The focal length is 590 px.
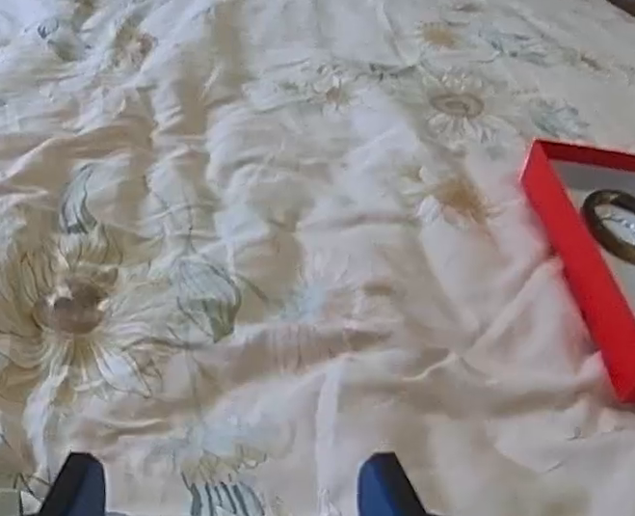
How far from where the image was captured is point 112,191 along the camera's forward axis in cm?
38.1

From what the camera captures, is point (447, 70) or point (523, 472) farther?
point (447, 70)

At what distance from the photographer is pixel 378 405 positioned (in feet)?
0.869

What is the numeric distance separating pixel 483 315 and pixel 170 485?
0.645 feet

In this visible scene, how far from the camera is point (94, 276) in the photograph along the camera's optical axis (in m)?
0.325

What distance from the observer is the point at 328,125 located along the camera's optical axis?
483 mm

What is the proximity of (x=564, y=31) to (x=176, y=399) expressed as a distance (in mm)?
791

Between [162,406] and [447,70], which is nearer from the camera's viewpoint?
[162,406]

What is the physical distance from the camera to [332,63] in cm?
56.9

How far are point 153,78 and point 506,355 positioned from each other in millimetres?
366

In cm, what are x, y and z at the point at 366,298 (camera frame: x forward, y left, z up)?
(32.0, -2.7, -2.2)

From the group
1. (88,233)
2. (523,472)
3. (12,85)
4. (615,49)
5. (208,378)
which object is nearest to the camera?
(523,472)

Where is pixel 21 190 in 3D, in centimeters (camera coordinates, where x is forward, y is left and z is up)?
(36.3, 19.7, 4.9)

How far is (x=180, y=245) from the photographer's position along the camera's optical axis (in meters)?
0.358

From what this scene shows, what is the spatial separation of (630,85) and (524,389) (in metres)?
0.508

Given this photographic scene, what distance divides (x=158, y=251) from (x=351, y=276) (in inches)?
4.65

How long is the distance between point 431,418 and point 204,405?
10.7 centimetres

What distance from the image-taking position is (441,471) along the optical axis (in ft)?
0.783

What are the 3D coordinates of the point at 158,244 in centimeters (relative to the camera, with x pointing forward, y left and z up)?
(35.9, 9.8, 0.9)

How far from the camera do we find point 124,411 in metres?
0.258

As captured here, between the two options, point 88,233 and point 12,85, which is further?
point 12,85

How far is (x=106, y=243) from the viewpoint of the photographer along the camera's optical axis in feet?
1.140

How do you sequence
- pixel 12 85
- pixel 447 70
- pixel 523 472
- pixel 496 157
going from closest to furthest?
pixel 523 472 < pixel 496 157 < pixel 12 85 < pixel 447 70
